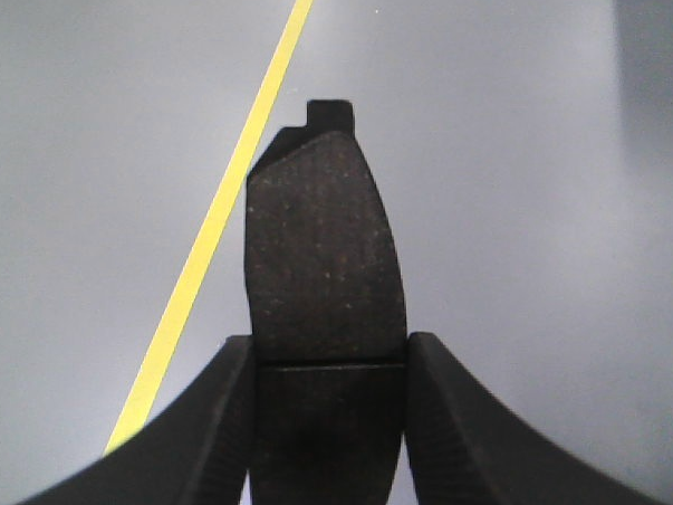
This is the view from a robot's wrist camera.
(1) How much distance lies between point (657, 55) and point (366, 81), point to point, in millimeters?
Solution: 891
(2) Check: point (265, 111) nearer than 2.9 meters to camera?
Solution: yes
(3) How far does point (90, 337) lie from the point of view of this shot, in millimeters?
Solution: 1224
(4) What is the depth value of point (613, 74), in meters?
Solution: 1.648
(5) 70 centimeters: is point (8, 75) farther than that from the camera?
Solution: yes
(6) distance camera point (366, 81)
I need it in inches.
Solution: 64.8
